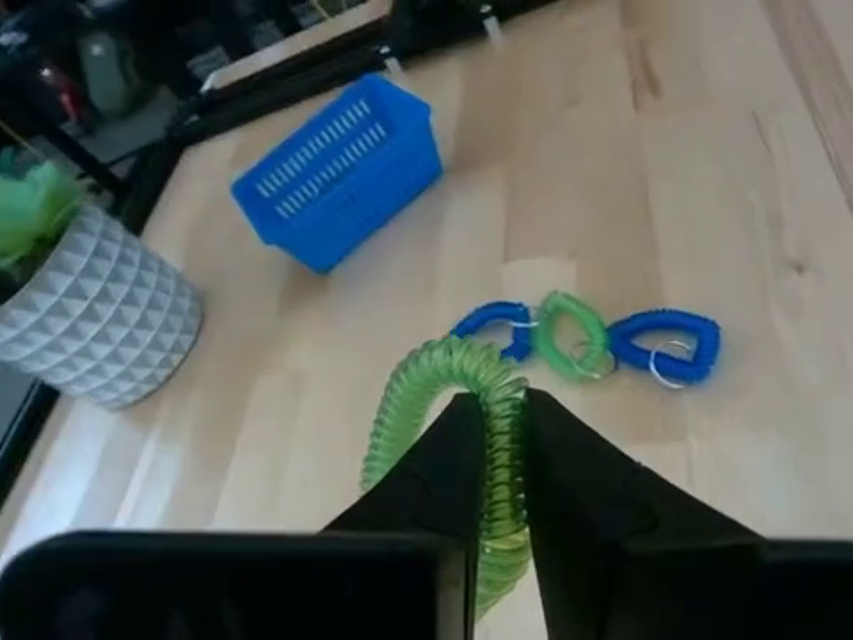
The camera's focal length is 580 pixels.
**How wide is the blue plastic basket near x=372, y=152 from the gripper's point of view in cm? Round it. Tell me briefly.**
roughly 16 cm

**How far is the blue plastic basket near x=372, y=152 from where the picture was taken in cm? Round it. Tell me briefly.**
Estimated at 52 cm.

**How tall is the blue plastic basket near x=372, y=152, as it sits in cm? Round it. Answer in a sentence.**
I'd say 6 cm.

